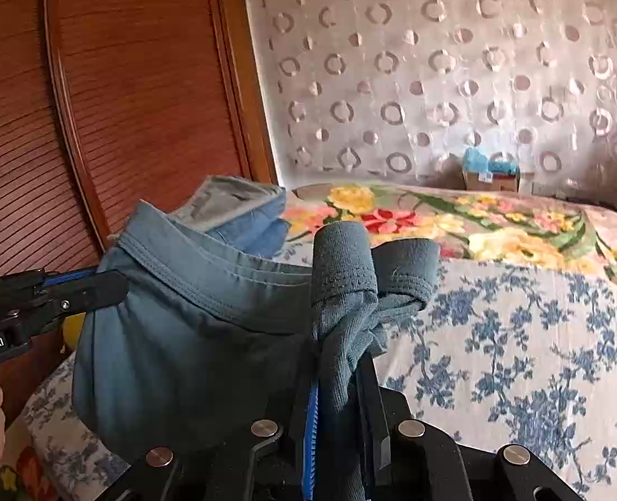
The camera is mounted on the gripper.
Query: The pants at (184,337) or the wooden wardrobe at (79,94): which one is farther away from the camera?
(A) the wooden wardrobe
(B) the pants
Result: (A) the wooden wardrobe
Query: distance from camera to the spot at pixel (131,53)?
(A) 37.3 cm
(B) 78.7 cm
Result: (B) 78.7 cm
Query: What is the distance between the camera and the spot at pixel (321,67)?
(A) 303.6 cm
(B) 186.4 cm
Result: (B) 186.4 cm
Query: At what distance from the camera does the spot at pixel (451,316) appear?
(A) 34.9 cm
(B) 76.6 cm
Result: (A) 34.9 cm
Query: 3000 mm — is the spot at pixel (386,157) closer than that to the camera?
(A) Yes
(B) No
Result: (A) Yes
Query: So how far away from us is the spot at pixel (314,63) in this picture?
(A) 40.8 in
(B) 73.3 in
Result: (B) 73.3 in
